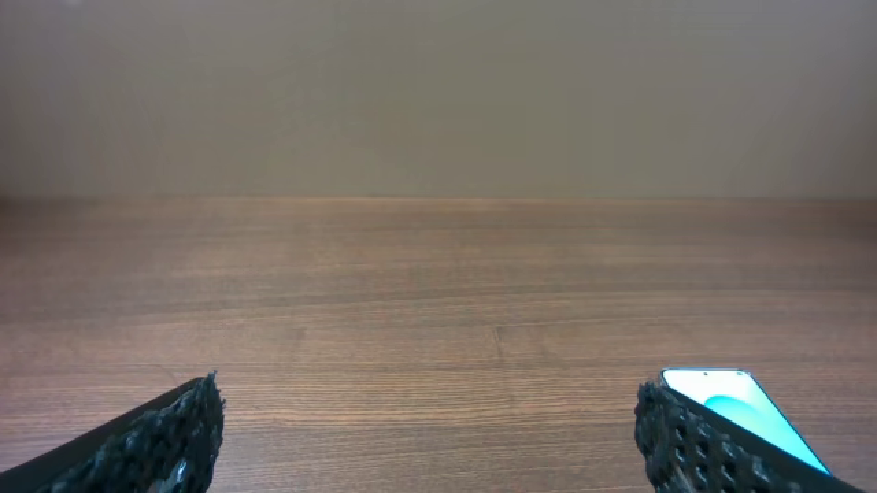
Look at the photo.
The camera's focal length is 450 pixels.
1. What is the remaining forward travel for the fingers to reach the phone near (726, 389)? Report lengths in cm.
~17.0 cm
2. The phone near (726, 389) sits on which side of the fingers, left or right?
right
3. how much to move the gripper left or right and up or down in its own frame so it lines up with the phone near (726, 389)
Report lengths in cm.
right 20.7 cm and down 15.9 cm
